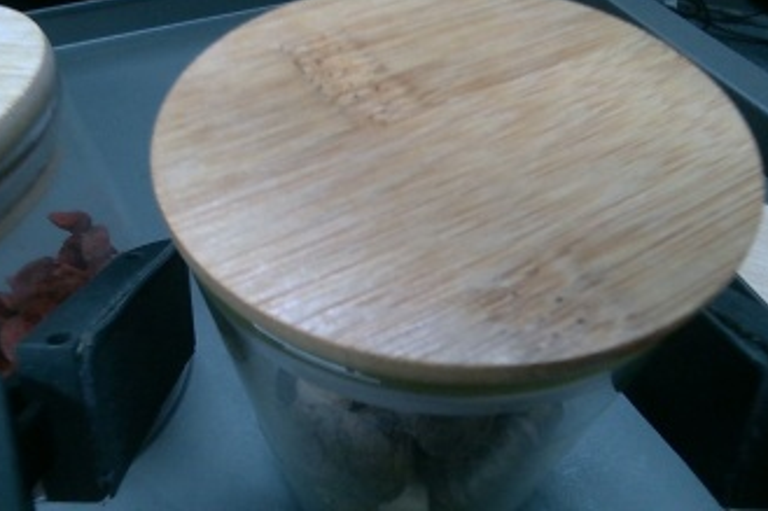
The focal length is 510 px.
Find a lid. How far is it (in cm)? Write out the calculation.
Position in the image: (458, 183)
Endpoints: (155, 183), (762, 183)
Size in the image = 762 - 155 = 607 px
True size ≈ 6.2 cm
Depth = focal length · true size / size in the image = 510 · 6.2 / 607 = 5.2 cm
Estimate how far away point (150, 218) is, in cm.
17.4
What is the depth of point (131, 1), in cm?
25.0
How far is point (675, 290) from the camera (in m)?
0.038
